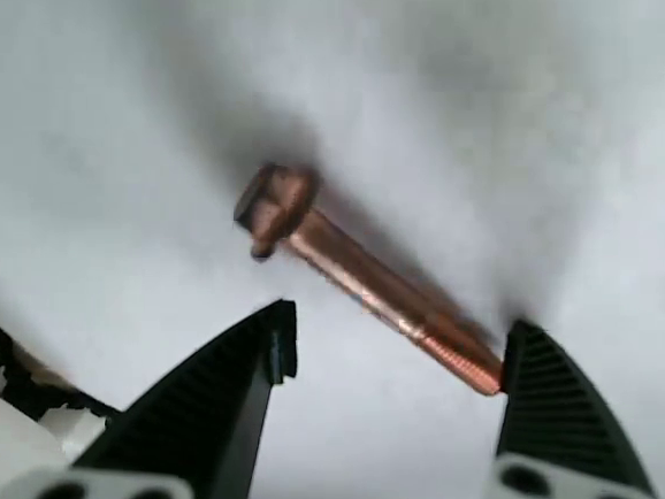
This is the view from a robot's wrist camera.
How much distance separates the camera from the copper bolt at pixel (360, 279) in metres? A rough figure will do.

0.12 meters.

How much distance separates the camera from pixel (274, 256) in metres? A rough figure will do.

0.13 meters.

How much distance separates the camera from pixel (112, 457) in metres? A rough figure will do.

0.08 meters.

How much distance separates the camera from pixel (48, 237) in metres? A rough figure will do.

0.15 meters.

